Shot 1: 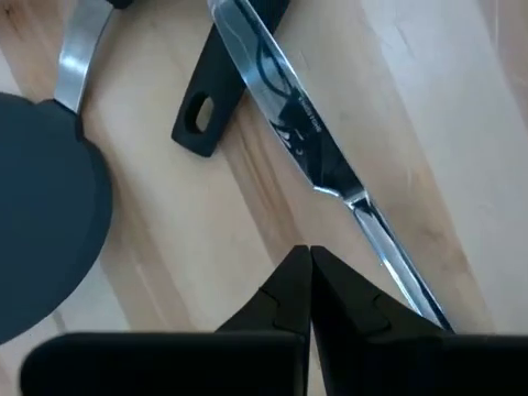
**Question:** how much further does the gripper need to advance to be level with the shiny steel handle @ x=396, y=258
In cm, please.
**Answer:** Close to 5.5cm.

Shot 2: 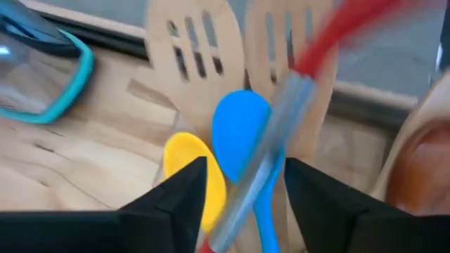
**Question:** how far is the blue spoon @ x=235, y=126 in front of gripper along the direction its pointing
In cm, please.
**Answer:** 4.2cm forward.

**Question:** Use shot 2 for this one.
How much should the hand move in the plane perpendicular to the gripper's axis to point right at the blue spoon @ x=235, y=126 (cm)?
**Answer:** Move 0.4cm to the left and 0.5cm up to align with the blue spoon @ x=235, y=126.

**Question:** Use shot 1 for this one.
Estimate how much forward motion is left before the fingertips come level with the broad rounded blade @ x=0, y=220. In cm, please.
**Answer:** Approximately 4.7cm.

